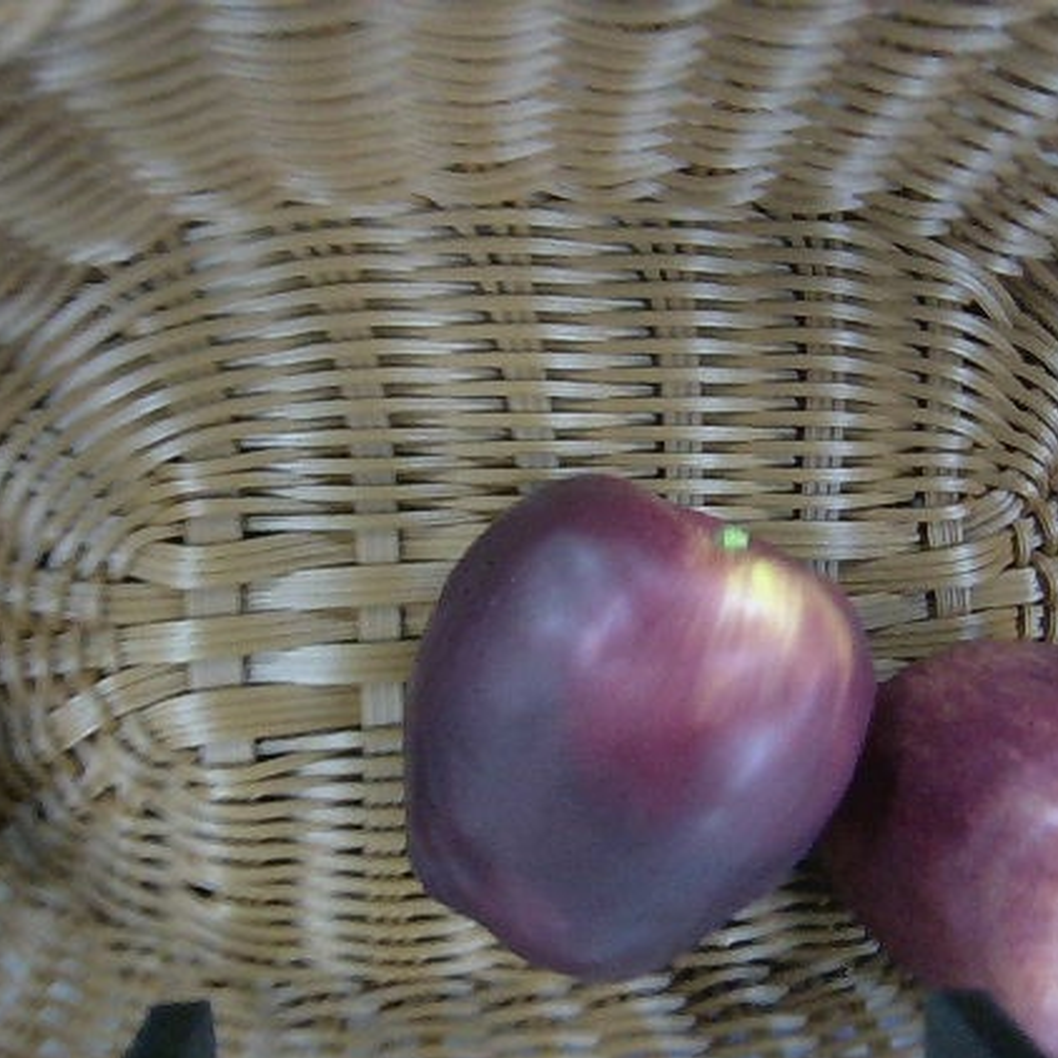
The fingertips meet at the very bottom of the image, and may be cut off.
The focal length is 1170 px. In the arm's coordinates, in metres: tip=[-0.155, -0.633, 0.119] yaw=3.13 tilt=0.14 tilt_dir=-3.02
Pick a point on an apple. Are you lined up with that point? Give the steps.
Apple: pixel (640, 695)
Going straight down, the gripper lands at: (519, 929)
Error right in the image ≈ 0.017 m
Error up in the image ≈ 0.041 m
Image right, in the arm's axes = (cos(yaw), sin(yaw)) = (cos(3.13), sin(3.13)) = (-1.000, 0.012)
Image up, in the arm's axes = (-sin(yaw), cos(yaw)) = (-0.012, -1.000)
Move = error right · image right + error up · image up = 0.017 · (-1.000, 0.012) + 0.041 · (-0.012, -1.000) = (-0.017, -0.041) m
New position = tip + move = (-0.155, -0.633) + (-0.017, -0.041) = (-0.172, -0.674) m
Length of the move = √((-0.017)² + (-0.041)²) = 0.044 m
Lined up (within 0.02 m)? 0.044 ≥ 0.02, so no
